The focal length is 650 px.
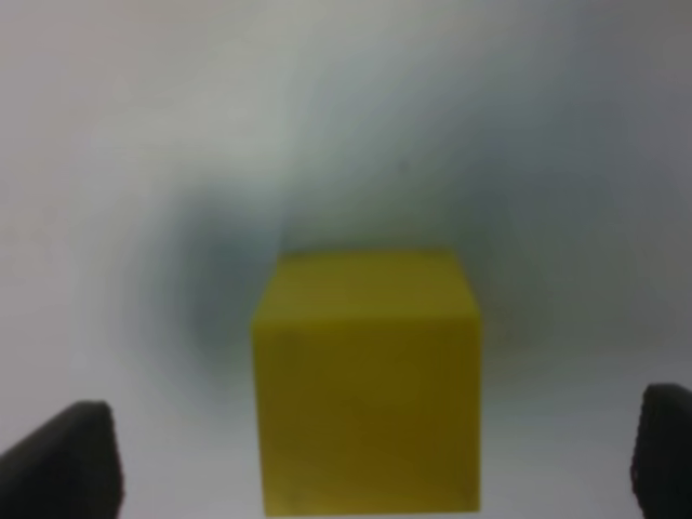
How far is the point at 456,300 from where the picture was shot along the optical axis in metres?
0.12

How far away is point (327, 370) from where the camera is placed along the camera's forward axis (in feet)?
0.37

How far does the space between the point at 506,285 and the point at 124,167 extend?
0.289 feet

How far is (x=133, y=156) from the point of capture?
142 mm

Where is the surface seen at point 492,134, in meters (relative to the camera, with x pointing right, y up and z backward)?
(0.031, 0.027, -0.138)

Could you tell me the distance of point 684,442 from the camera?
4.05 inches

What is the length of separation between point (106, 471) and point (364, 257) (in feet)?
0.22

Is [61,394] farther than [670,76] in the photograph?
Yes

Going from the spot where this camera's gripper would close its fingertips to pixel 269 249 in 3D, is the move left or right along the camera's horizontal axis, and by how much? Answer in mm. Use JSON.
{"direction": "left", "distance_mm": 21}

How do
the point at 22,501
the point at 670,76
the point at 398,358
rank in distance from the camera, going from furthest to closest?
1. the point at 670,76
2. the point at 398,358
3. the point at 22,501

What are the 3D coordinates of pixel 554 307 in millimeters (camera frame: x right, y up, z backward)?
(47, -10, -146)

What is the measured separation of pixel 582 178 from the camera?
139 millimetres

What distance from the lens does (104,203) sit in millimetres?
145

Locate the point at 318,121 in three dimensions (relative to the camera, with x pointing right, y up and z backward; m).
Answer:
(-0.005, 0.030, -0.139)

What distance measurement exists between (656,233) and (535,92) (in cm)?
4.0

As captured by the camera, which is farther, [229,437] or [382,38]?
[229,437]

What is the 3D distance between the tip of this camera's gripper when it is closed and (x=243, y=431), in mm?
48

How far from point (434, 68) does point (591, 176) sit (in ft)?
0.13

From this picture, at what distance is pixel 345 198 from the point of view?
0.14 meters

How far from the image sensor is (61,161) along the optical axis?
5.63 inches

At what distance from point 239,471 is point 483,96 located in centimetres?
10.4

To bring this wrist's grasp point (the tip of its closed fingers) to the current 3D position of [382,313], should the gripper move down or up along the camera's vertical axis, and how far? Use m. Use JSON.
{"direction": "up", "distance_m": 0.022}

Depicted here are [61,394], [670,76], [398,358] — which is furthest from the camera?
[61,394]

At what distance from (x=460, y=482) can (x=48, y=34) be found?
0.398 feet

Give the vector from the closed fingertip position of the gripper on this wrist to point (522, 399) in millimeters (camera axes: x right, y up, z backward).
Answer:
(37, -1, -32)

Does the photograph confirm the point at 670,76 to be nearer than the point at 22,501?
No

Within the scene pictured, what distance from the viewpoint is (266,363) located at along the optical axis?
11.3cm
